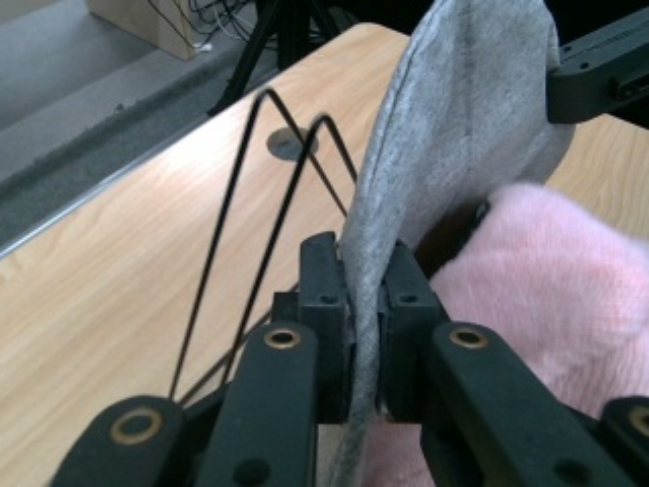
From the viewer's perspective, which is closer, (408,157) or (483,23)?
(408,157)

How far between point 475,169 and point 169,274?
24.3 cm

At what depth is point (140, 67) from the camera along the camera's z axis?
1.471m

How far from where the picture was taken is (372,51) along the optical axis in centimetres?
51.6

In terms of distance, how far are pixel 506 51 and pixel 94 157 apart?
1300 mm

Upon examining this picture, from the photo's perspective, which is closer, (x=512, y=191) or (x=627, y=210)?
(x=512, y=191)

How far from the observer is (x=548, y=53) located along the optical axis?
15.5 centimetres

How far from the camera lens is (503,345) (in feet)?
0.226

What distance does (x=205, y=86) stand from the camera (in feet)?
4.713

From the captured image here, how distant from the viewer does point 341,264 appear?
0.306 ft

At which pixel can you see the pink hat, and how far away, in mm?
(554, 283), 101 mm

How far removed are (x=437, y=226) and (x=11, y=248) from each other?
1.160 m

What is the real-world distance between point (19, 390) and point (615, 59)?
344mm

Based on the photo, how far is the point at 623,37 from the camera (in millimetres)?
158

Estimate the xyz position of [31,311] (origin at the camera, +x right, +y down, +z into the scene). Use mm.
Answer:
(-202, 47, 293)

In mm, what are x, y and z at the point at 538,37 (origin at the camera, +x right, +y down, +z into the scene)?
(64, -62, 134)

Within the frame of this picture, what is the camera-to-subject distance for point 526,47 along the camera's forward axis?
13.1cm

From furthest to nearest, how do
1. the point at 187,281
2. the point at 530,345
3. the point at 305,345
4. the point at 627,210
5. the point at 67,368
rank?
the point at 627,210
the point at 187,281
the point at 67,368
the point at 530,345
the point at 305,345
